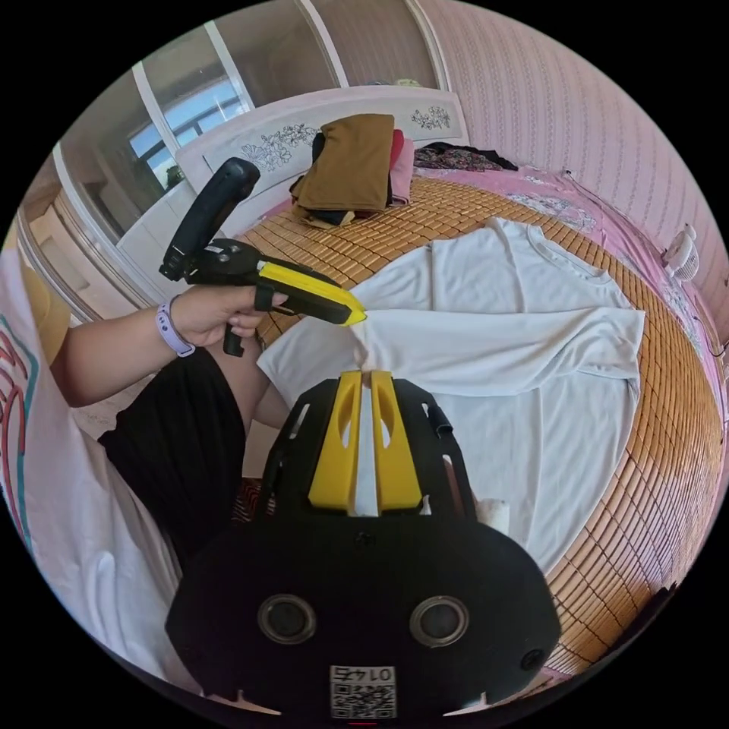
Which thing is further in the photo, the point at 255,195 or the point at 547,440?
the point at 255,195

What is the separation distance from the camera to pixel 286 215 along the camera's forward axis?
2.275 feet

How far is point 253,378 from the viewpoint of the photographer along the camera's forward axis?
0.360 metres

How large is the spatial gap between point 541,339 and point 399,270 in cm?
26.2

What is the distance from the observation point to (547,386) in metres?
0.210

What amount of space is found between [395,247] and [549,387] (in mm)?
376

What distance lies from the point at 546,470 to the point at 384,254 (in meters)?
0.440

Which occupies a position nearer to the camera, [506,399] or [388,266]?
[506,399]

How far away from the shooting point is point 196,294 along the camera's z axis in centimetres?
14.1

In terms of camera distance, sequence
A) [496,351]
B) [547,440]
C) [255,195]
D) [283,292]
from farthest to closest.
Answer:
[255,195]
[496,351]
[547,440]
[283,292]

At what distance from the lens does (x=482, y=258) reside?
1.112 ft

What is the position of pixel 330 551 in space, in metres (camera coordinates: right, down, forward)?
(-0.009, 0.044, 0.041)

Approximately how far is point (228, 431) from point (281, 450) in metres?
0.288

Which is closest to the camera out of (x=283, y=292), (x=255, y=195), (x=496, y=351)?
(x=283, y=292)

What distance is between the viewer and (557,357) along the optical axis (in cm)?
22.4

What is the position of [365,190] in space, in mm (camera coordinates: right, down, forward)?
(-1, -454, 424)

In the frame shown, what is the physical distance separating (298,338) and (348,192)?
41.3cm

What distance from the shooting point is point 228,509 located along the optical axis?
24.6 centimetres

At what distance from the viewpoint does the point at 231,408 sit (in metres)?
0.303

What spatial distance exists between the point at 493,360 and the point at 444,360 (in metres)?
0.066

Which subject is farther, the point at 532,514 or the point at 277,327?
the point at 277,327

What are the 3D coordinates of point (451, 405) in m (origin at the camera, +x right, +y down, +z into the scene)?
(0.098, 0.041, 0.231)

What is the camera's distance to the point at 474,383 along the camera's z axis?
23.4cm
